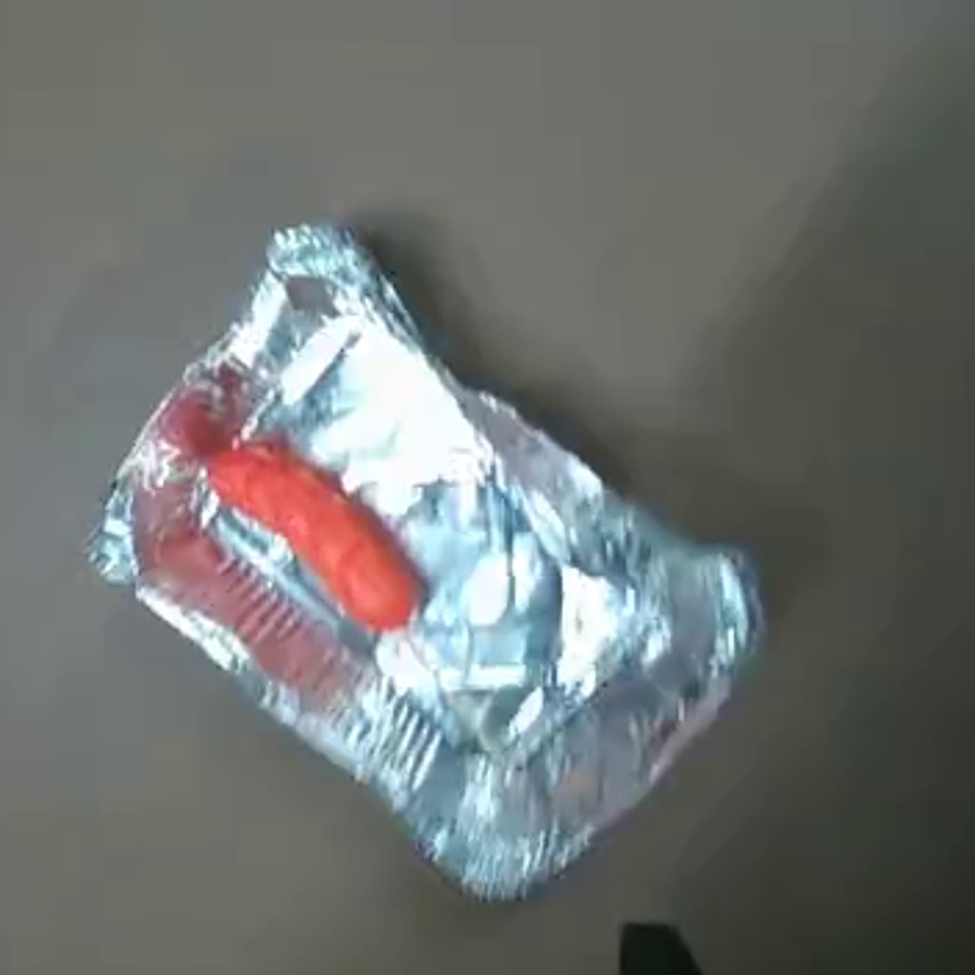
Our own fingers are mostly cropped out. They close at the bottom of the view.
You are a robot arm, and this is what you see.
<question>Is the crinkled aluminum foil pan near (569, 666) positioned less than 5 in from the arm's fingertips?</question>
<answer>No</answer>
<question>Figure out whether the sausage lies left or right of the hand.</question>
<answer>left</answer>
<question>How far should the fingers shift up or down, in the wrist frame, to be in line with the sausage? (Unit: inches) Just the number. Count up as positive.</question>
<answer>1.6</answer>
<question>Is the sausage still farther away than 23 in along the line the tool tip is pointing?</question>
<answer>No</answer>
